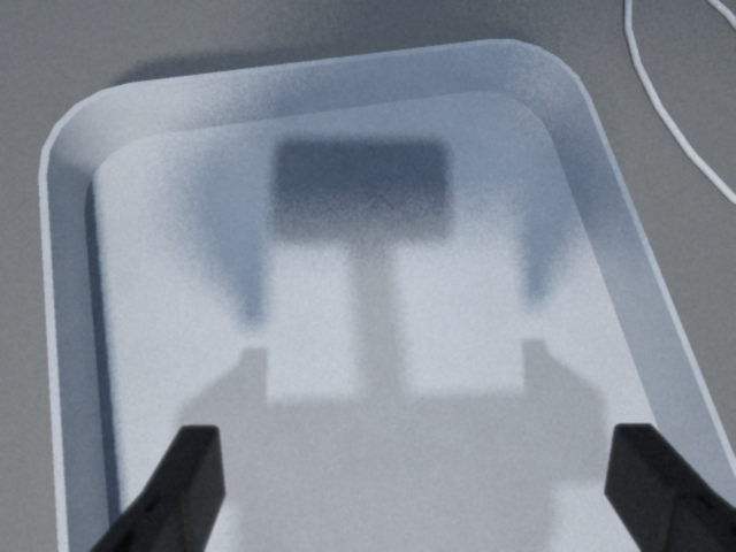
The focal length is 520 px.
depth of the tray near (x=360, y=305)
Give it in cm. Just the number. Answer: 17.5
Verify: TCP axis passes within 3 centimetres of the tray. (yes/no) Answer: yes
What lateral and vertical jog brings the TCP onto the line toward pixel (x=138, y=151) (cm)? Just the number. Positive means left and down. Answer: (9.2, -5.8)
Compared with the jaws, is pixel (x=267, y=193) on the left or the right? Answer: left
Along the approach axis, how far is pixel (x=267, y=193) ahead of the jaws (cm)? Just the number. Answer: 9.1
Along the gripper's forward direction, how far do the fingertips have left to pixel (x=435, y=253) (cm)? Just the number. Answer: 8.4
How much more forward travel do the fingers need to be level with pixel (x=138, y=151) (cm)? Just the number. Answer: 9.6
